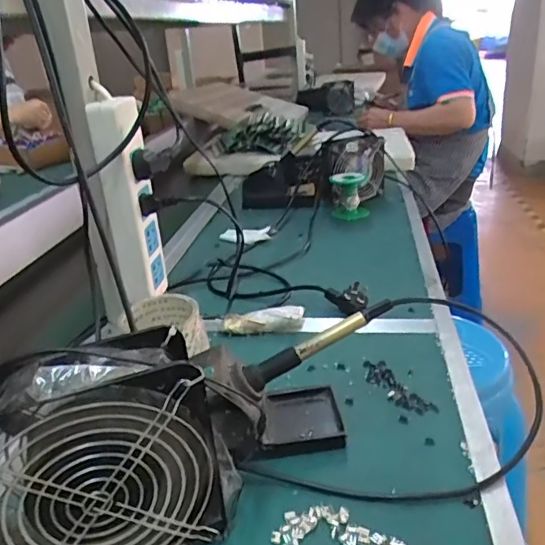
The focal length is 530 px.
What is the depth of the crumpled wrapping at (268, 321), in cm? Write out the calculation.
Edges: (222, 322), (304, 318)
Physical size ~ 9.4 cm
Size in pixels = sqrt((304 - 222)**2 + (322 - 318)**2) = 82 px
Depth = focal length * physical size / size in pixels = 530 * 9.4 / 82 = 60.8 cm
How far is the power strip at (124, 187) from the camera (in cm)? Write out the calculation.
Edges: (107, 92), (145, 298)
Physical size ~ 22.5 cm
Size in pixels = sqrt((145 - 107)**2 + (298 - 92)**2) = 209 px
Depth = focal length * physical size / size in pixels = 530 * 22.5 / 209 = 57.1 cm
